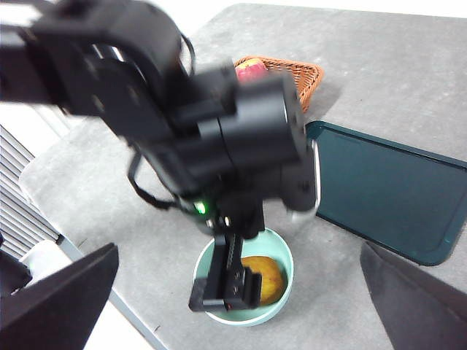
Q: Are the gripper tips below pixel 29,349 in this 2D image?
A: No.
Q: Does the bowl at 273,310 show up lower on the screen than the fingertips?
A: Yes.
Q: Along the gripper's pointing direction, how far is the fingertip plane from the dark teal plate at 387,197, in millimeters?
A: Approximately 298 mm.
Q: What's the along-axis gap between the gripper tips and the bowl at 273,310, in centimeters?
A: Approx. 17.5 cm.
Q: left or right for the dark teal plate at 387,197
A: Looks like right.
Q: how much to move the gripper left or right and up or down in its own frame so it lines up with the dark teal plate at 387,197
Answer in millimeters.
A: It's 198 mm to the right and 119 mm down in the gripper's frame.
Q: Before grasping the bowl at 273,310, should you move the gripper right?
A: Yes.
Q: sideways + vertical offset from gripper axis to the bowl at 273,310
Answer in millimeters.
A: Aligning the claw with the bowl at 273,310 in the tool frame takes 37 mm to the right and 194 mm down.
